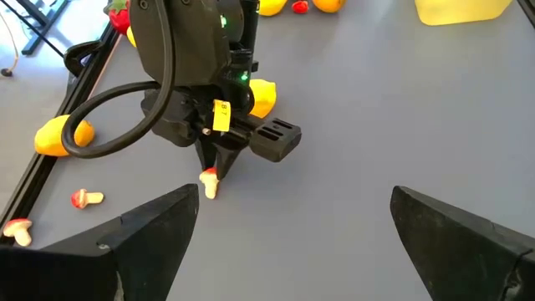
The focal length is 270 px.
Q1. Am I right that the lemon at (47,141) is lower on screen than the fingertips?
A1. No.

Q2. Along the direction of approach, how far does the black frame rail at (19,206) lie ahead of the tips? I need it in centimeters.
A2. That'd be 22.7 centimeters.

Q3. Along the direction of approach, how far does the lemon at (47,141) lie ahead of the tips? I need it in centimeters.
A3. That'd be 26.6 centimeters.

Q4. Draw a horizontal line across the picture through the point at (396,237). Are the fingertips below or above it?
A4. In the picture, the fingertips are above the point at (396,237).

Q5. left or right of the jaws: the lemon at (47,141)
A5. It's left for the lemon at (47,141).

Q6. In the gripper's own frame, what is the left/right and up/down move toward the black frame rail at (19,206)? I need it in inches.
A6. It's 14.1 inches to the left and 5.5 inches down in the gripper's frame.

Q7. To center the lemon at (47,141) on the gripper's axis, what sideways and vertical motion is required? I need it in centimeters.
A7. Aligning the claw with the lemon at (47,141) in the gripper's frame takes 32.8 centimeters to the left and 5.9 centimeters down.

